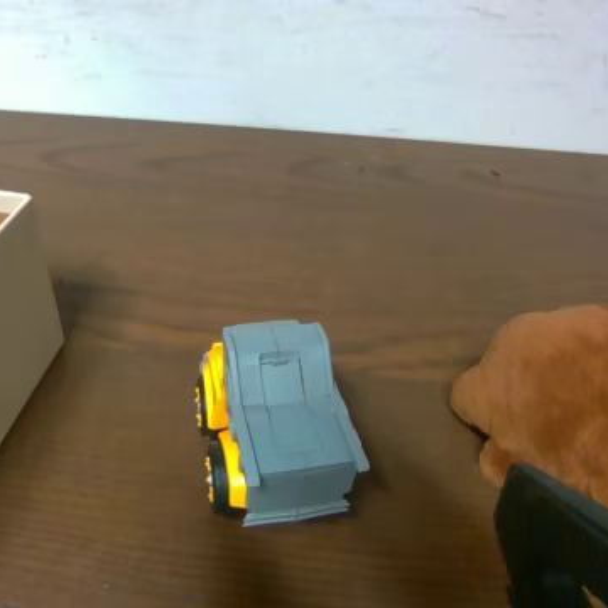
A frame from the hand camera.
Measured left/right from the fingertips, the brown plush toy at <586, 396> sits 147mm to the right.
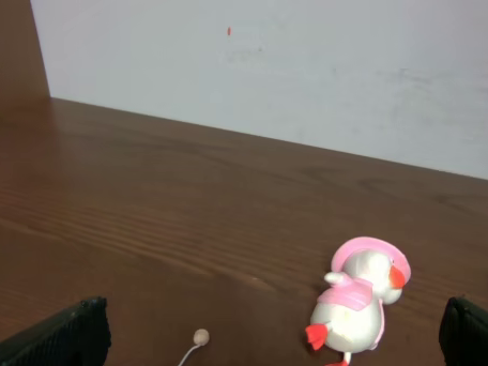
Measured left/right from the fingertips, the pink-and-white toy at <368, 277> sits 82mm to the right.
